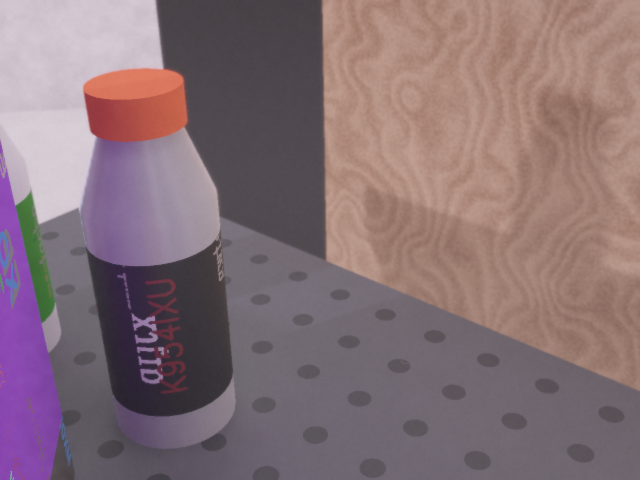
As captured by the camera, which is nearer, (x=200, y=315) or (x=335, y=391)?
(x=200, y=315)

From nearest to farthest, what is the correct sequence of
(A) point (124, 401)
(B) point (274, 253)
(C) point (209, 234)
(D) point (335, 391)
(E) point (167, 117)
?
(E) point (167, 117) → (C) point (209, 234) → (A) point (124, 401) → (D) point (335, 391) → (B) point (274, 253)

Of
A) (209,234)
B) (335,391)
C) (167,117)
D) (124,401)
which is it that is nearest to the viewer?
(167,117)

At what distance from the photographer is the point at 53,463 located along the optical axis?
249 millimetres

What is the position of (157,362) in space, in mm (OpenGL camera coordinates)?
(-54, -41, -272)

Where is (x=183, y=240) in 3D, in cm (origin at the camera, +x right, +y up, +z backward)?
(-4.3, 0.0, -25.4)

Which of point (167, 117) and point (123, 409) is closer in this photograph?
point (167, 117)

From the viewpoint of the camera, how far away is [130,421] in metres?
0.289

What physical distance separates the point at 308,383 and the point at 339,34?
1.097 ft

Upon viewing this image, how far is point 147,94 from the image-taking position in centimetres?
23.8

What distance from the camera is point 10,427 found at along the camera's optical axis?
0.673 ft

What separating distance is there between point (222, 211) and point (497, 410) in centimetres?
135.5

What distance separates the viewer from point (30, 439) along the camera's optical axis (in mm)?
224

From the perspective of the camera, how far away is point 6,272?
0.703 ft

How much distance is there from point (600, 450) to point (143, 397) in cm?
16.0

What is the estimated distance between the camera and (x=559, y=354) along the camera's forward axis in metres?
0.566

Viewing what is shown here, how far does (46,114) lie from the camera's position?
2.371 metres

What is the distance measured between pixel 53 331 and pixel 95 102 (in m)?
0.139

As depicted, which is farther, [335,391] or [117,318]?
[335,391]

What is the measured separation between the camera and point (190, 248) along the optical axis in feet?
0.843

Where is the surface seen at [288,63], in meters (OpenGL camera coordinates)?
(-0.052, 0.293, -1.353)

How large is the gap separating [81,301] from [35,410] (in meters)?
0.147

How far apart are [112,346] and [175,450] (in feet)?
0.149
